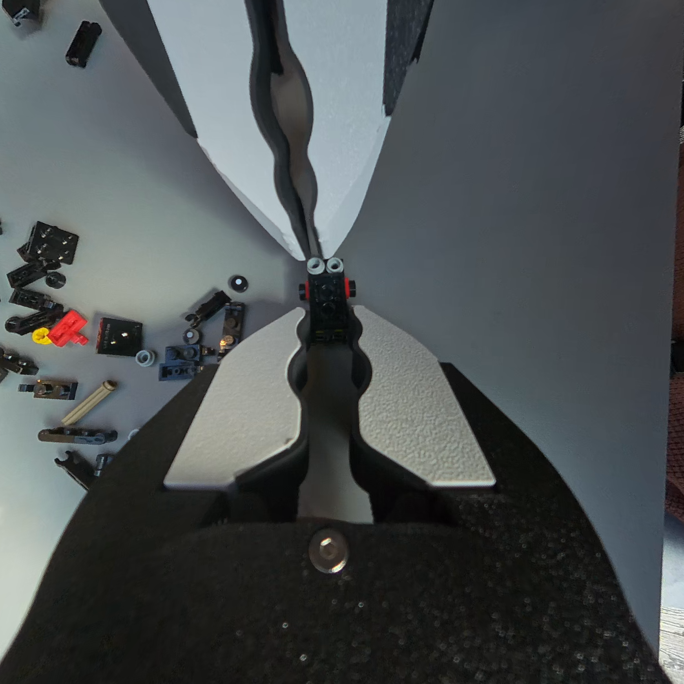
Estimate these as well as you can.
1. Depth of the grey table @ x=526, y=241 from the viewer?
In camera coordinates, the grey table @ x=526, y=241 has a depth of 15.7 centimetres.
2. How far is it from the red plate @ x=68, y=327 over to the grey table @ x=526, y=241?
A straight line from the red plate @ x=68, y=327 to the grey table @ x=526, y=241 would be 22.1 centimetres long.
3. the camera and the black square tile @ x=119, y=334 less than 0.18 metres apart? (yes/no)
yes
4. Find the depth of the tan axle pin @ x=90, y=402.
The range from the camera to the tan axle pin @ x=90, y=402 is 13.7 centimetres.
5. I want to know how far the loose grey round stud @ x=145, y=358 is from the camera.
The z-distance from the camera to the loose grey round stud @ x=145, y=358 is 14.4 centimetres.
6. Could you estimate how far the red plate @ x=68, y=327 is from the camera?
The z-distance from the camera to the red plate @ x=68, y=327 is 14.2 centimetres.
